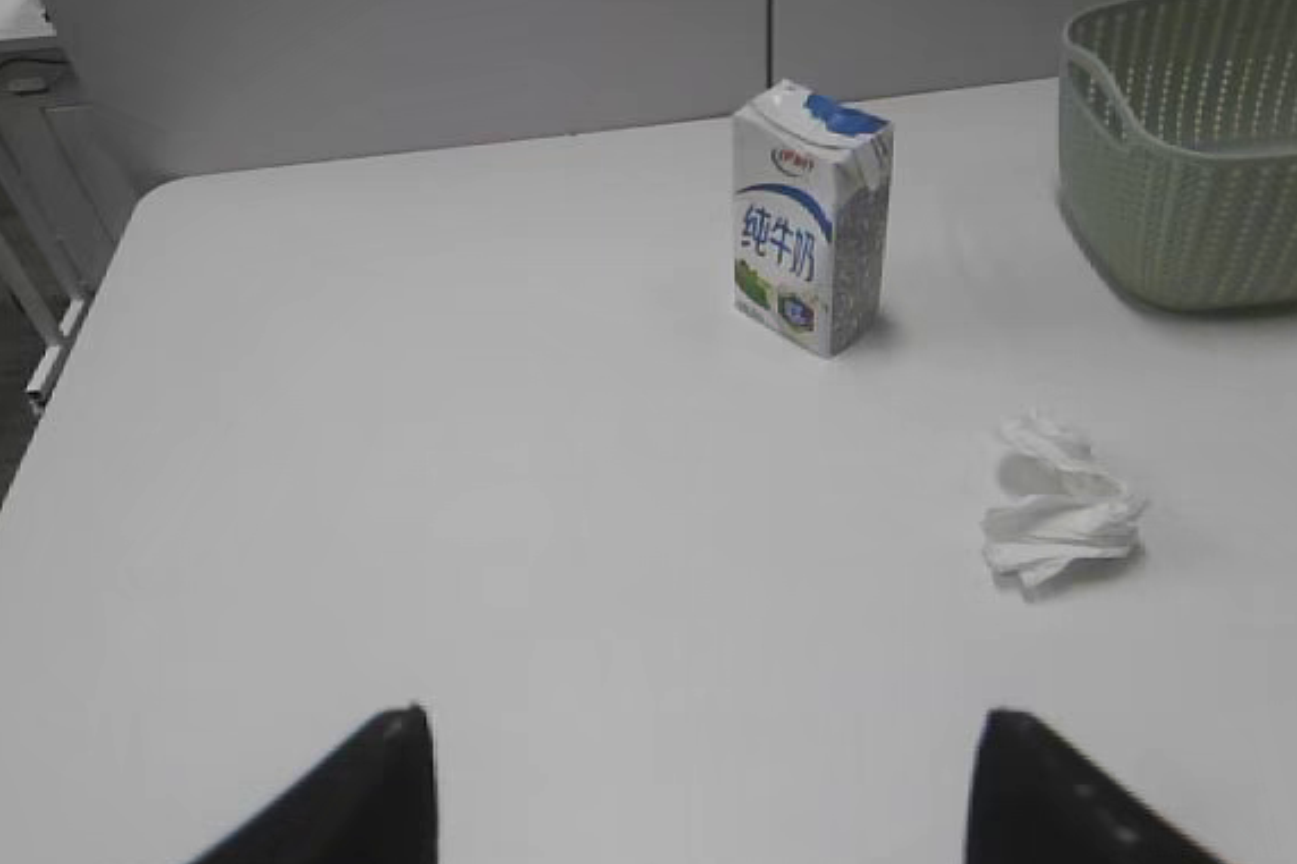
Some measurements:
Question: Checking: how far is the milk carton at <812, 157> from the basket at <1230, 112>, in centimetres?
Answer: approx 30.0 cm

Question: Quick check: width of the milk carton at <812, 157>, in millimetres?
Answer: Best guess: 68 mm.

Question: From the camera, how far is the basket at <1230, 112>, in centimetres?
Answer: It's about 60.8 cm away.

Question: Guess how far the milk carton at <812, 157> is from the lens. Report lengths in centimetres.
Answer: Estimated at 44.9 cm.

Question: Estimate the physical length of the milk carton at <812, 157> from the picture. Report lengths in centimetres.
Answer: It's 11.0 cm long.

